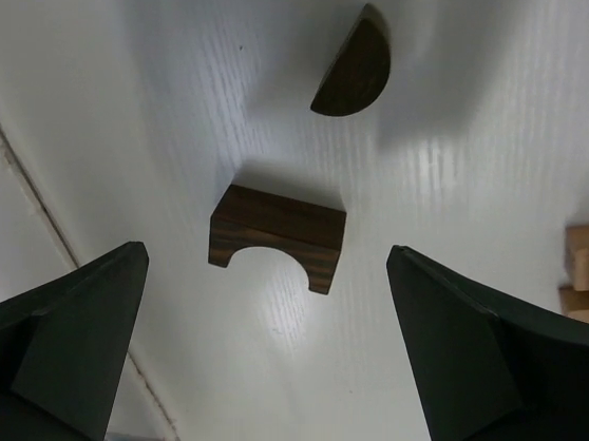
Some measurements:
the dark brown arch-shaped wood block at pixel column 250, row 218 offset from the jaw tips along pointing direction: 34mm
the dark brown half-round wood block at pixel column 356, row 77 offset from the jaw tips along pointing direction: 37mm
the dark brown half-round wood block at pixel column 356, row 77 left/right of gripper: right
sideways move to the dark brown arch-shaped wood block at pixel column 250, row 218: left 6mm
